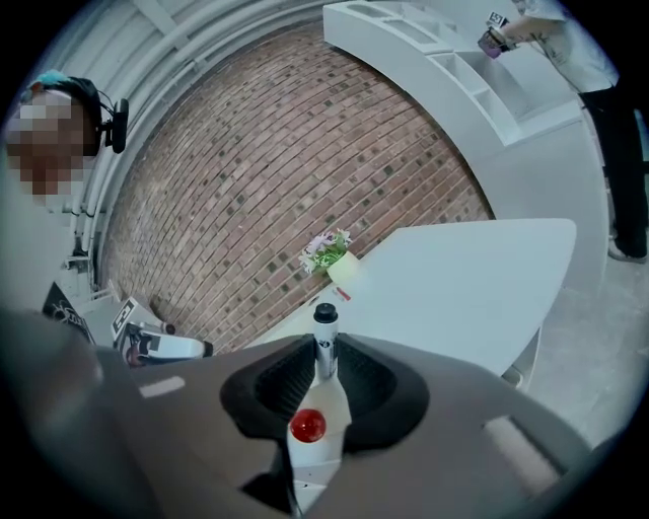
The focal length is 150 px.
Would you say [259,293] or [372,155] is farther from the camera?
[259,293]

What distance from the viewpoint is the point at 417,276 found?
25.9 cm

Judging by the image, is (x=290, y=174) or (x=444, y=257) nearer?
(x=444, y=257)

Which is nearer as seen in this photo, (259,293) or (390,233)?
(390,233)

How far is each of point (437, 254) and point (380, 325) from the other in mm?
175

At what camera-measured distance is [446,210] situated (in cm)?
61.7

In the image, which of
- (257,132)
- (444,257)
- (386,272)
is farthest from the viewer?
(257,132)

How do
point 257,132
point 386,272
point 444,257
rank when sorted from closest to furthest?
1. point 444,257
2. point 386,272
3. point 257,132

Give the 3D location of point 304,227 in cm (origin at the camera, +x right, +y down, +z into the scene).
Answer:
(-8.4, -13.8, 65.7)

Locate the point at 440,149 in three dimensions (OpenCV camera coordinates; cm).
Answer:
(59.6, -56.3, 57.2)

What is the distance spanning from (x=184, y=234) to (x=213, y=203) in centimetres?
27.2

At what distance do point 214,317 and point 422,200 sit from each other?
1.256 m

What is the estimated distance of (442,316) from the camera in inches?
5.98

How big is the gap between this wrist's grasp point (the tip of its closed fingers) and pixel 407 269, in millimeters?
274

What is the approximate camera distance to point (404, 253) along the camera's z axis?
0.372 meters

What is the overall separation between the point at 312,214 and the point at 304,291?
35.0 cm

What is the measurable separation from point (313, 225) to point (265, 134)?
0.522 metres

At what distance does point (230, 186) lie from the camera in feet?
2.093

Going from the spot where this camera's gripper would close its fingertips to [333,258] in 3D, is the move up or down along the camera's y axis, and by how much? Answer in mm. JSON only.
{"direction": "up", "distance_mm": 54}

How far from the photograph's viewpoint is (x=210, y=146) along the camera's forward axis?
606mm

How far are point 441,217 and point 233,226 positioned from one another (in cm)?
100.3

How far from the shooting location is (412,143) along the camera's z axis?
578 mm

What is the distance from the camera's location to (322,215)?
646mm

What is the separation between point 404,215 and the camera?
63.2 centimetres

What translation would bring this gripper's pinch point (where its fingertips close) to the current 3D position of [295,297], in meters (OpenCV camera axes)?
(-0.127, 0.127, 0.599)

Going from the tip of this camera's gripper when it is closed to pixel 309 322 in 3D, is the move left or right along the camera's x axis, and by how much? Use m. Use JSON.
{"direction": "left", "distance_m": 0.036}

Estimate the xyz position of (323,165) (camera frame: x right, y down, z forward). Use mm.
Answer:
(0, -412, 614)
